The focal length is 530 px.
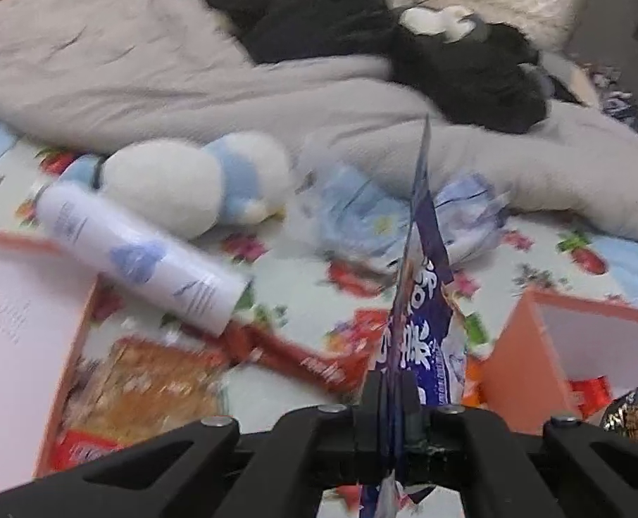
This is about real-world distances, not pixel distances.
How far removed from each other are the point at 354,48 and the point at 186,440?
911 mm

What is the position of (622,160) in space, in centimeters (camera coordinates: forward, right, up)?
(92.5, 60.9, 20.4)

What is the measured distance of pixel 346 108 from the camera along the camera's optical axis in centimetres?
74.0

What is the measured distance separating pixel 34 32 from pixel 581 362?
108.2cm

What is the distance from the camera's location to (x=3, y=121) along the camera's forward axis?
2.227ft

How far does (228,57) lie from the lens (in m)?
0.880

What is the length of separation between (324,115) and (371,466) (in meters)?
0.660

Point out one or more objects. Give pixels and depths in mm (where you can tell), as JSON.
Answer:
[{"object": "biscuit packet", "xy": [146, 389], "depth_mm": 408}, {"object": "white spray can", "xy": [138, 255], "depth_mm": 448}, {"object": "flowered sheet", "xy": [308, 298], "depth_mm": 556}, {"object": "blue noodle snack pouch", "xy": [420, 326]}, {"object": "red snack bar", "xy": [308, 360], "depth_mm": 459}]

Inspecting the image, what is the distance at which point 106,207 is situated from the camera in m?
0.456

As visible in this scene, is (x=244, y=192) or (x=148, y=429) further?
(x=244, y=192)

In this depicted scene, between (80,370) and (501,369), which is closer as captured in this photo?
(80,370)

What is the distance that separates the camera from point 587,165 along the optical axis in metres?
0.827

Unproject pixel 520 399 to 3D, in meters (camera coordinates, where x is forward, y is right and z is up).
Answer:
(0.422, 0.172, -0.123)

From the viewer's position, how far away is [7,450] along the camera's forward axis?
33.9 centimetres

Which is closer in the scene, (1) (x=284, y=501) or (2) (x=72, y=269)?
(1) (x=284, y=501)

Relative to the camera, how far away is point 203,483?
0.260 ft

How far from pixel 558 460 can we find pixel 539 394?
13.48 inches

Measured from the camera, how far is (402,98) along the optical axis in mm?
832
